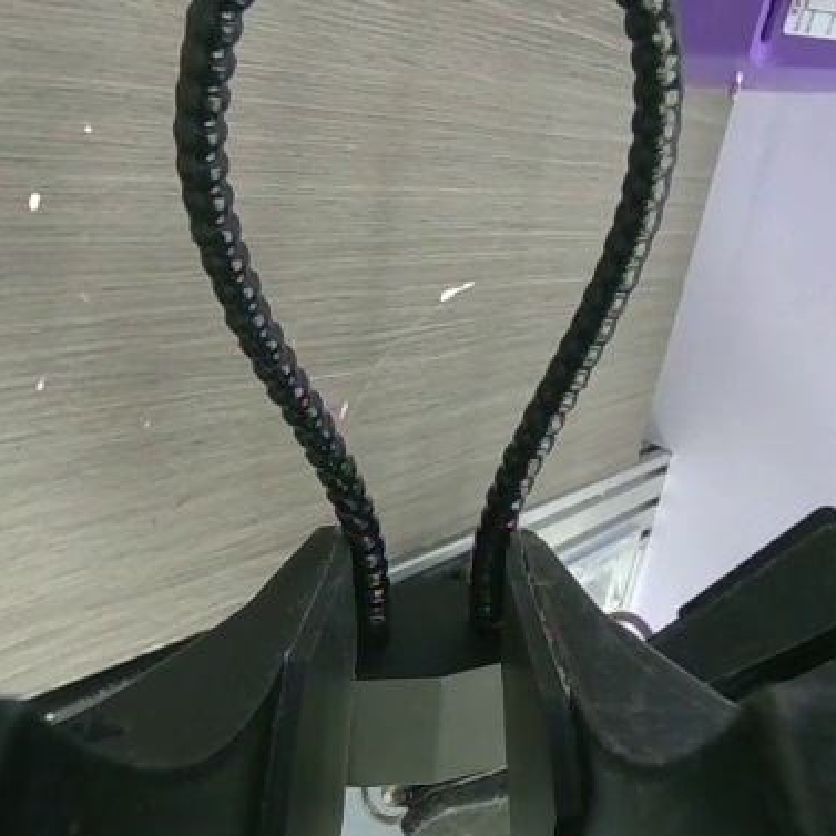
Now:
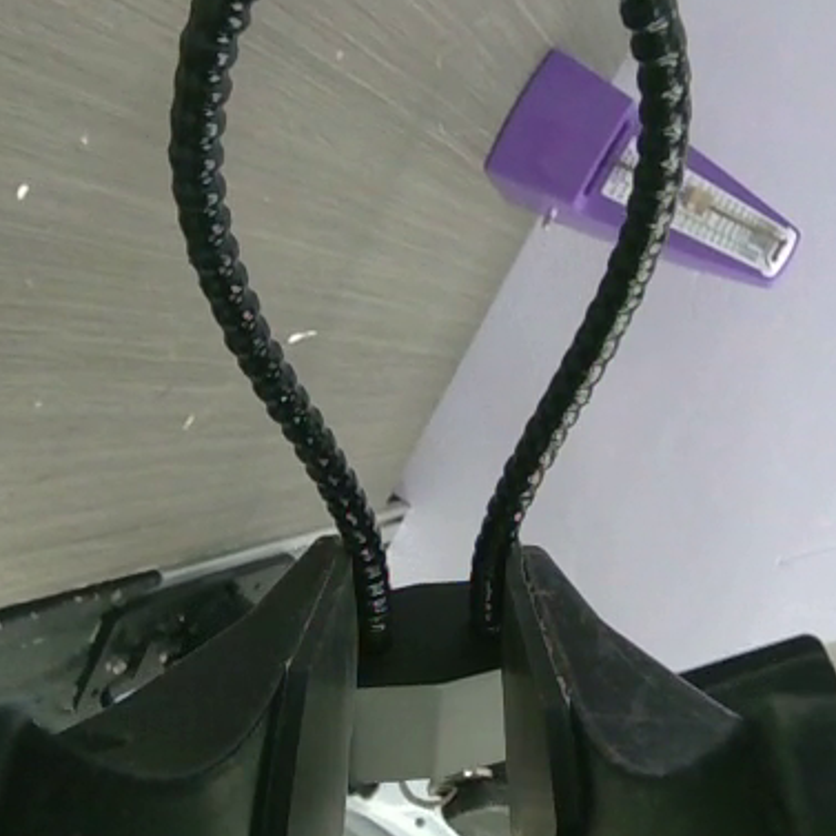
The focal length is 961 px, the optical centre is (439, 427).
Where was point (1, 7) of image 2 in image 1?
out of view
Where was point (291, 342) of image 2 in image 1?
[443, 301]
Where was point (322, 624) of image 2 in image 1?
on the gripper
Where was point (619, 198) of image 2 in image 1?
[807, 31]
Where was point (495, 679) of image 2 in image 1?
moved
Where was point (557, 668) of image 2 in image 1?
on the gripper
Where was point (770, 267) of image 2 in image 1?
out of view
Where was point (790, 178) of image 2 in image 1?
out of view
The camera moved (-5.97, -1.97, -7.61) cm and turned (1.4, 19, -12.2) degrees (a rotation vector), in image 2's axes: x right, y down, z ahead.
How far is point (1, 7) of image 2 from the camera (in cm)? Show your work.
Same point in image 1: out of view, so can't triangulate
Estimated depth ≈ 28.2 cm
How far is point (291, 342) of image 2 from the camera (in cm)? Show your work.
Same point in image 1: (443, 301)
Lens distortion: small
Corrected for the turn = (443, 301) rotated by (-1.4, -19, 12.2) degrees = (142, 288)
Disparity in x = 142 − 291 = -149 px
Pixels from centre = 142 − 439 = -297 px
Depth = (focal length × move right − pixels from centre × move ahead) / disparity = (961 × (-5.97) − (-297) × (-7.61)) / (-149) = (-5737.17 − 2260.17) / (-149) = -7997.34 / (-149) = 53.7 cm
